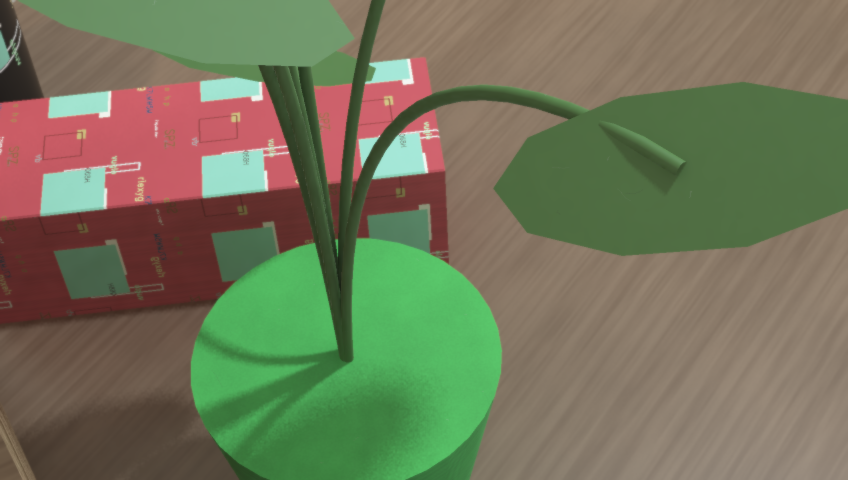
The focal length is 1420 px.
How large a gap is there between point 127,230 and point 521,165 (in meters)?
0.349

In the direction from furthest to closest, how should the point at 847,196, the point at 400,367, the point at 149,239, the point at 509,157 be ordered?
the point at 509,157 → the point at 149,239 → the point at 400,367 → the point at 847,196

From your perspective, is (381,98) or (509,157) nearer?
(381,98)

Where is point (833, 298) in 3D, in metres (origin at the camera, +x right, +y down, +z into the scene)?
(0.194, 0.028, 0.672)

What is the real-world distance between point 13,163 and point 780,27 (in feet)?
1.394

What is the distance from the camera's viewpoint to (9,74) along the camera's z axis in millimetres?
698

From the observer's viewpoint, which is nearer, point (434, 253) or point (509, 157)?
point (434, 253)

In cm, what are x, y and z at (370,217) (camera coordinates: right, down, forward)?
(-2.5, -1.0, 65.3)

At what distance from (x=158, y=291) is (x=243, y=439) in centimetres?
18.4

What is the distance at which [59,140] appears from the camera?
0.657 meters

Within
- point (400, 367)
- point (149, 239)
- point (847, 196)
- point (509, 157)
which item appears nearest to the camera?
point (847, 196)

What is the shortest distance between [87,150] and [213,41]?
1.218ft

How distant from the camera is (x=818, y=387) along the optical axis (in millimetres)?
639

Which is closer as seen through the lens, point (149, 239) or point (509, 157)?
point (149, 239)

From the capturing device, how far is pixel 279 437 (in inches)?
20.04

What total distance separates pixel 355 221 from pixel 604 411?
0.225 metres

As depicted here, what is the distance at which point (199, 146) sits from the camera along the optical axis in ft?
2.135

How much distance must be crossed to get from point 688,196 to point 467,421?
21.8 cm

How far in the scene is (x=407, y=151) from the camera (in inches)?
25.33

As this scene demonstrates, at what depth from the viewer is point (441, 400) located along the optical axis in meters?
0.517

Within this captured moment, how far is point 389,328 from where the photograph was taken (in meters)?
0.539

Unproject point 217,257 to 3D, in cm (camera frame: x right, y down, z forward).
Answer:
(-9.7, 0.8, 66.2)

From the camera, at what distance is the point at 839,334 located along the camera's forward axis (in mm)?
658
